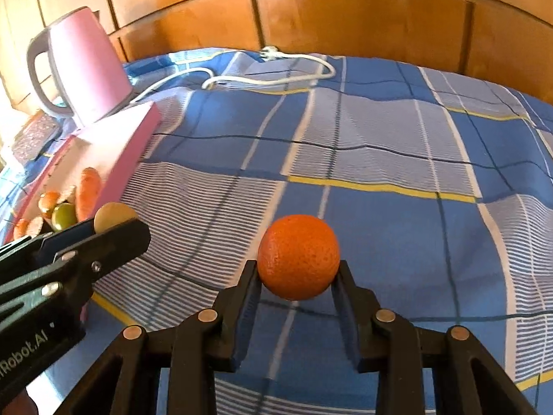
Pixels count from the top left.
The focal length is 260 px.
Trimming the picture from its right side, which would disappear sooner: the carrot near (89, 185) or the orange near (299, 250)?
Answer: the orange
Would it be correct to say the carrot sits farther from the lens than the orange near (299, 250)?
Answer: yes
Should a person facing the camera turn left to look at the carrot?
Answer: no
Would the carrot need a longer hook than the orange near (299, 250) to pull it in to the camera?
Answer: yes
